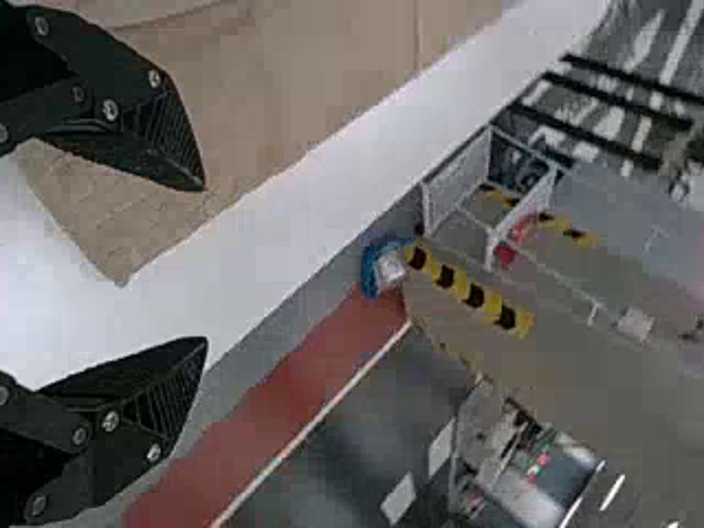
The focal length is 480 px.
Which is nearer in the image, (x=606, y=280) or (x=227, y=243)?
(x=227, y=243)

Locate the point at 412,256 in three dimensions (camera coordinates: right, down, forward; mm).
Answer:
(331, -42, 2593)

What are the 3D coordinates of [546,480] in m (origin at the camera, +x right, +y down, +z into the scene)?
(5.009, 5.579, 11.995)

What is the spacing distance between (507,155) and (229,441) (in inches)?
88.90

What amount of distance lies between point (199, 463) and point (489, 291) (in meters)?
1.62

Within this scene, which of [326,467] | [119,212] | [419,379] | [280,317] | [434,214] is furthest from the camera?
[419,379]

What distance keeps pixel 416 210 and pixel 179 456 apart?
1621 mm

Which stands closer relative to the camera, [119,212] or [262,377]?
[119,212]

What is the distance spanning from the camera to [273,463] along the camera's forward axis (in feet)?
9.63

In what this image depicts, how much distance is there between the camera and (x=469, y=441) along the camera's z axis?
768.4 centimetres

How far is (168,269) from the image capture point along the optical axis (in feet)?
1.53

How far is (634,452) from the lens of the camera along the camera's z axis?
7.216 ft

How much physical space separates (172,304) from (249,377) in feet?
5.88

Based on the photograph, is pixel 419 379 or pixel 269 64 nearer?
pixel 269 64

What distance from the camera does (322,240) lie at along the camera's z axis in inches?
24.54

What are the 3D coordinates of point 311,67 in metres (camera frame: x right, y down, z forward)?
(-0.039, -0.191, 0.464)

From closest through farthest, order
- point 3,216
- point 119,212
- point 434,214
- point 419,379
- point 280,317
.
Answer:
point 3,216
point 119,212
point 280,317
point 434,214
point 419,379

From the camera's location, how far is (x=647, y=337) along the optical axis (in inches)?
82.28

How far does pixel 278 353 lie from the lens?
2266mm

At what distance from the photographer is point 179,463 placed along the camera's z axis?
215.3cm

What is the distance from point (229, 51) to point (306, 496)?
12.713 feet

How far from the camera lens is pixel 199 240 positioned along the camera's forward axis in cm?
47.8

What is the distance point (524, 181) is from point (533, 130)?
0.46 metres
